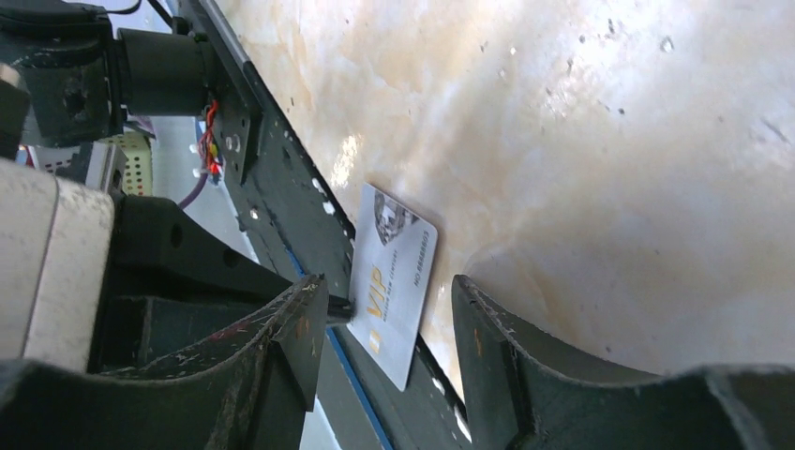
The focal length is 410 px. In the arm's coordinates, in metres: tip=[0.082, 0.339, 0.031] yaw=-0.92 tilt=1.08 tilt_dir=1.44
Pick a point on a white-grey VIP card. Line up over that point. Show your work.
White-grey VIP card: pixel (396, 236)
Spot straight below the gripper: (432, 272)
Offset right in the picture: about -0.024 m
Offset up in the picture: about 0.010 m
Picture right, in the arm's axes = (cos(yaw), sin(yaw)) = (cos(-0.92), sin(-0.92)) = (0.606, -0.796)
Picture up, in the arm's axes = (-sin(yaw), cos(yaw)) = (0.796, 0.606)
Move = offset right * picture right + offset up * picture up = -0.024 * (0.606, -0.796) + 0.010 * (0.796, 0.606) = (-0.007, 0.025) m
Goal = tip + move = (0.082, 0.339) + (-0.007, 0.025) = (0.075, 0.364) m
Distance to move = sqrt((-0.007)^2 + 0.025^2) = 0.026 m
Lined up already (within 0.02 m)? 0.026 >= 0.02, so no
